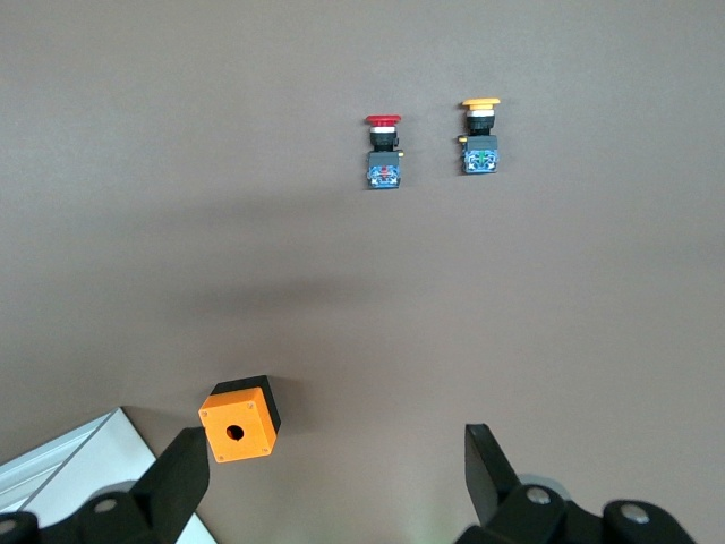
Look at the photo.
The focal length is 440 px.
Question: In this picture, the orange box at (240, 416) is left of the gripper or right?
Answer: Left

Question: How far must I push the gripper forward so the fingertips line up with the orange box in inches?
Answer: Approximately 14 in

